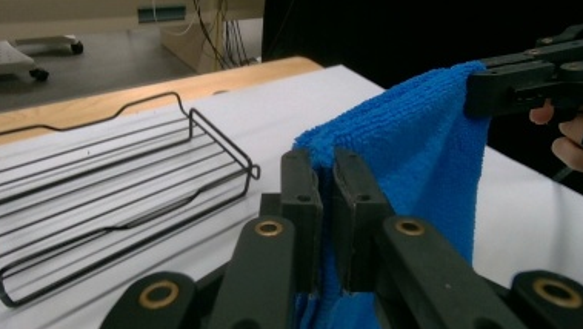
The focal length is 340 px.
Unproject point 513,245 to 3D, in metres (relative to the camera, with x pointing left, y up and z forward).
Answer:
(-0.230, -0.084, 0.352)

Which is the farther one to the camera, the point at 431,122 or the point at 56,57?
the point at 56,57

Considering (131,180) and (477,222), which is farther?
(477,222)

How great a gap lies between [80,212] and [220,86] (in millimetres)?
317

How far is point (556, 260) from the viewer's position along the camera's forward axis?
0.346 m

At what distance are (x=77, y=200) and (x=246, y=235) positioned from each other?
11.56 inches

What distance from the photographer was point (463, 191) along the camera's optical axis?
0.183 metres

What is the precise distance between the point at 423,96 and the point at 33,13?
4.720ft

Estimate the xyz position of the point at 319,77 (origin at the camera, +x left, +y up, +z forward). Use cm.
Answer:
(-4.9, 15.6, 59.5)

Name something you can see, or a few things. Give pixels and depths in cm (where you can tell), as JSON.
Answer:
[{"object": "blue cloth", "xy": [409, 149], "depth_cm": 14.1}, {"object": "wire rack", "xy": [102, 180]}]

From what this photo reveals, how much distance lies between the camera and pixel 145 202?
30.9 centimetres

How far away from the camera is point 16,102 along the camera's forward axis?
136.5cm

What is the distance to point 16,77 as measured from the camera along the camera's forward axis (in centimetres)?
149.7

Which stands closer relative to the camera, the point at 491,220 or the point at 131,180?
the point at 131,180

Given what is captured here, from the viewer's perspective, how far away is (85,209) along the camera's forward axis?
0.290 meters

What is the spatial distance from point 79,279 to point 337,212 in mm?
240

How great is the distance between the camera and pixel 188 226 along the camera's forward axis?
0.296 meters

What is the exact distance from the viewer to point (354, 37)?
1.412 meters
